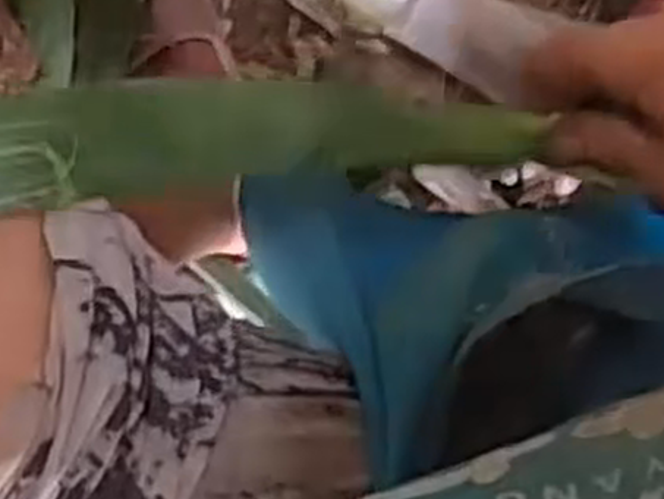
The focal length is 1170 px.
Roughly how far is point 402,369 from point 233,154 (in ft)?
0.327

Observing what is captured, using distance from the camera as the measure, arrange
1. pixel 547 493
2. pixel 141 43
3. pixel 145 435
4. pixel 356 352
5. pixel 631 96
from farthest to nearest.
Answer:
1. pixel 141 43
2. pixel 356 352
3. pixel 631 96
4. pixel 145 435
5. pixel 547 493

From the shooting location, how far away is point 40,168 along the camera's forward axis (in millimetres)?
358

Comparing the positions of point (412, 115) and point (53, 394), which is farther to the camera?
point (412, 115)

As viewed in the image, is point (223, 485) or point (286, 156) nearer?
point (223, 485)

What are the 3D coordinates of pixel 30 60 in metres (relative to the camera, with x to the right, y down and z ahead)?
(-0.171, -0.107, 0.649)

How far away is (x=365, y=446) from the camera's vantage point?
411 mm

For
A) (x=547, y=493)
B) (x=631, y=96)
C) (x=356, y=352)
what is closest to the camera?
(x=547, y=493)

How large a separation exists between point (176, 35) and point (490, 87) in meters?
0.293

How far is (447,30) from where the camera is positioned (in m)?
0.386

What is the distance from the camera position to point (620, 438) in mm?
330

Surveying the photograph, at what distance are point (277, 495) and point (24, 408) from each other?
9.8 cm

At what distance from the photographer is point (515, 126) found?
0.426 meters

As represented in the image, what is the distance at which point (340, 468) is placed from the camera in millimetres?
402

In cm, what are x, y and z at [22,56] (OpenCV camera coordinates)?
(-17.5, -10.9, 65.0)

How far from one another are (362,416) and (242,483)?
0.197ft

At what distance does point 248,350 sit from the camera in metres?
0.405

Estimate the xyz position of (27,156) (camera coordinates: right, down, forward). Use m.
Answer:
(-0.094, -0.029, 0.354)

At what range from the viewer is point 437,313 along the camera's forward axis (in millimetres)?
462

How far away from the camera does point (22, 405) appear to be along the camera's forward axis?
1.068ft

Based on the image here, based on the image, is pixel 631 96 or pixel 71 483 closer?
pixel 71 483

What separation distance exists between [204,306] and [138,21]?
30.8cm

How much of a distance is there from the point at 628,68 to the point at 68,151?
0.183 meters
